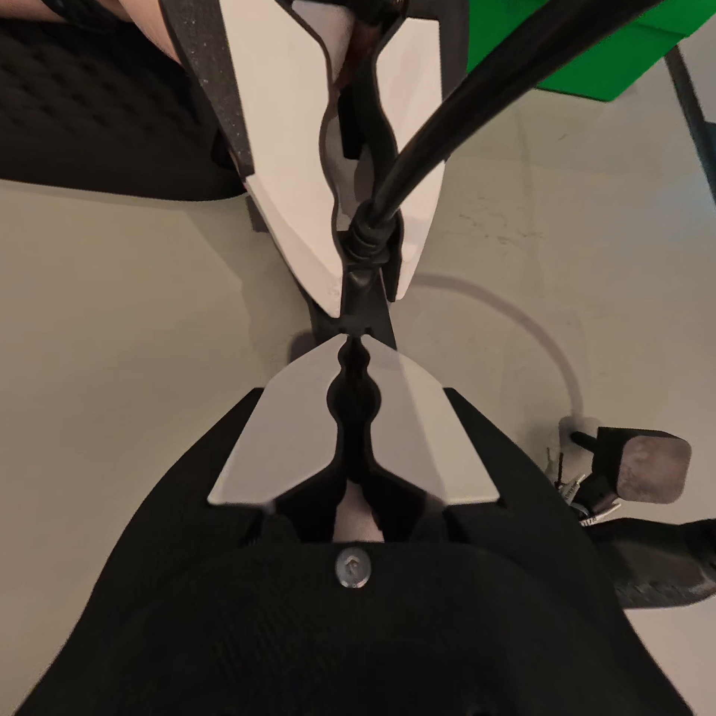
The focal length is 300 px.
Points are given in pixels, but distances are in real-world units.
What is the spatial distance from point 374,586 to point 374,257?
0.341ft

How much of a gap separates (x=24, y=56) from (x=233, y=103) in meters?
0.17

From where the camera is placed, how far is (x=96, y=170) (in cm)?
15.3

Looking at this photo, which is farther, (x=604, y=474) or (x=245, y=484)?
(x=604, y=474)

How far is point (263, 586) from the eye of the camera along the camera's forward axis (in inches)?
1.89

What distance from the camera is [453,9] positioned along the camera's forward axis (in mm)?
100

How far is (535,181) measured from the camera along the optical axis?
0.23 metres

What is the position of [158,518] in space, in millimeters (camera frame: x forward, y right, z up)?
(61, -41, -33)

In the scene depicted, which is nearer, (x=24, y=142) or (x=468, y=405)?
(x=468, y=405)

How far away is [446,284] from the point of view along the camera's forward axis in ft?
0.63

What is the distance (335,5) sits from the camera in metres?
0.10

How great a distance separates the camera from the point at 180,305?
158 mm

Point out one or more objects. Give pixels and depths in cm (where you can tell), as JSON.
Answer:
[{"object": "green box", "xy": [581, 58]}, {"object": "loose plug", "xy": [655, 465], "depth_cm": 14.2}, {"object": "black mat", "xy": [97, 116], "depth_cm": 15.3}]

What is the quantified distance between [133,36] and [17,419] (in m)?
0.21

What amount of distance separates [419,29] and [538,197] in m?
0.17

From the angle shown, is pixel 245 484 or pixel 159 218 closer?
pixel 245 484

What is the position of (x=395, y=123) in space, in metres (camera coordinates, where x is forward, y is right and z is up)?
(0.103, 0.013, 0.081)

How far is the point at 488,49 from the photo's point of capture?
8.68 inches
